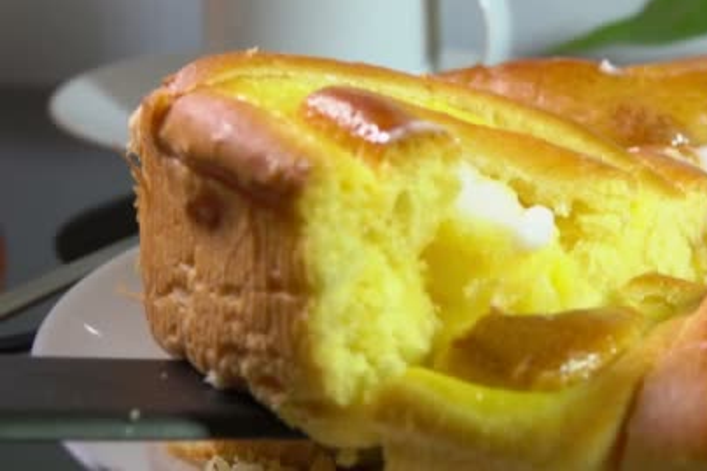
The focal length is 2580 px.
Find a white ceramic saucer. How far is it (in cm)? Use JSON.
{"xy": [126, 88], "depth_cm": 76.5}
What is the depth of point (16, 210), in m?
0.726
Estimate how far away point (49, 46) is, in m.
0.850
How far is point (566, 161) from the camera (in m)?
0.519
